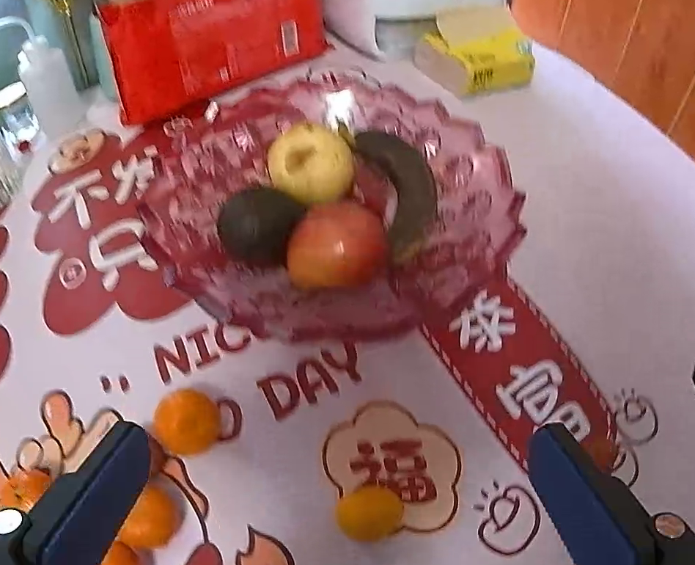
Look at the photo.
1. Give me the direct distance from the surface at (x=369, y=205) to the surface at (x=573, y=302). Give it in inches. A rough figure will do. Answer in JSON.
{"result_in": 8}
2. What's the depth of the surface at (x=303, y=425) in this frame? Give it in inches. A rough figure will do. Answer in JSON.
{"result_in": 11}
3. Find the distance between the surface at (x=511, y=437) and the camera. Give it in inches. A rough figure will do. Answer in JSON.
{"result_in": 11}
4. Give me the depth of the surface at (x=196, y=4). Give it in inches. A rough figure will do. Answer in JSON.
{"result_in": 16}
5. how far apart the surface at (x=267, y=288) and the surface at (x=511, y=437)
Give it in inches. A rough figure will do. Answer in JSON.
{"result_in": 8}
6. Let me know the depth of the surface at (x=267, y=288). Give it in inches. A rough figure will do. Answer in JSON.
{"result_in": 12}
